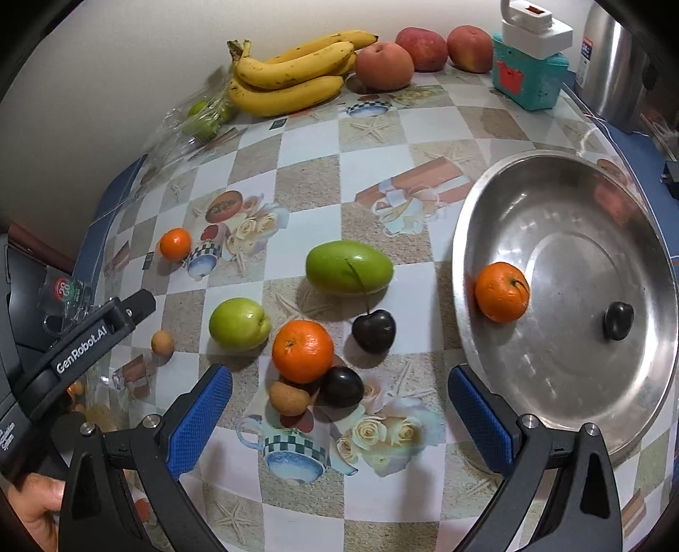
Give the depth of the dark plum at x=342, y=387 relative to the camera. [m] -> Approx. 0.14 m
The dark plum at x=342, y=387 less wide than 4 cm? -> Yes
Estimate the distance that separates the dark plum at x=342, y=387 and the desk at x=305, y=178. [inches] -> Approx. 7 in
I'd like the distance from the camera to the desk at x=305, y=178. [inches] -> Approx. 9 in
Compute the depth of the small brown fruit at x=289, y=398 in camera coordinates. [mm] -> Approx. 146 mm
